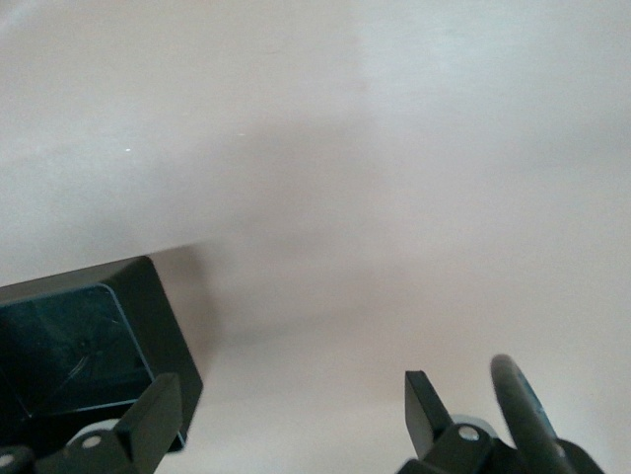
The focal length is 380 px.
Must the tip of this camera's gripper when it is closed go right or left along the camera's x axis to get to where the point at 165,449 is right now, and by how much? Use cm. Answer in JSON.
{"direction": "left", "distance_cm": 4.3}

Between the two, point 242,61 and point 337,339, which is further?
point 337,339

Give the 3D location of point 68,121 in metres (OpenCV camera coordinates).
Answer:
(-0.299, -0.140, 0.453)

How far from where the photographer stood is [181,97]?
1.422ft

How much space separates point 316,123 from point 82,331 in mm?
434

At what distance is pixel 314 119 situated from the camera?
431 mm

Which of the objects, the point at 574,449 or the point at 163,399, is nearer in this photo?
the point at 574,449

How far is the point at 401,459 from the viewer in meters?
0.59

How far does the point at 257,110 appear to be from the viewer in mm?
432

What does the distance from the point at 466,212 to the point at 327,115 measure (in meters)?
0.20

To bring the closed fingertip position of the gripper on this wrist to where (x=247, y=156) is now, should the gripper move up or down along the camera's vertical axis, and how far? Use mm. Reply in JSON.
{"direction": "up", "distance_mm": 156}

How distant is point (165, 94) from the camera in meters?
0.43

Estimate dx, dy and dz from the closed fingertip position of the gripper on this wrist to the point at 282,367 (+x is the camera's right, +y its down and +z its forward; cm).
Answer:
(-4.1, 12.7, 38.7)

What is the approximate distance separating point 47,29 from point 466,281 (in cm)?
56.9

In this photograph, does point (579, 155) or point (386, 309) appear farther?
point (386, 309)

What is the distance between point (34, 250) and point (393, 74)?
1.701 feet

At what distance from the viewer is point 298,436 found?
23.37 inches

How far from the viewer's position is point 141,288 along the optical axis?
46.4 centimetres

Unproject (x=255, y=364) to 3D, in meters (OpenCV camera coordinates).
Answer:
(-0.090, 0.183, 0.553)

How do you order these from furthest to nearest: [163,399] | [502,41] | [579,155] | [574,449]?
[579,155] > [502,41] > [163,399] > [574,449]

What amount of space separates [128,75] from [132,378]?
41.3cm

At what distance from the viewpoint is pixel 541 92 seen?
402 mm

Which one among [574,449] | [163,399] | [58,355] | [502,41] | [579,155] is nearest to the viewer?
[574,449]

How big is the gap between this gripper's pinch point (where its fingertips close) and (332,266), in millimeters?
328

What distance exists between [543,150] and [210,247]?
41.2cm

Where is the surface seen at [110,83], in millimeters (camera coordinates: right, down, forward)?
(-238, -178, 434)

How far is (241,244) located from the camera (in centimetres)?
49.0
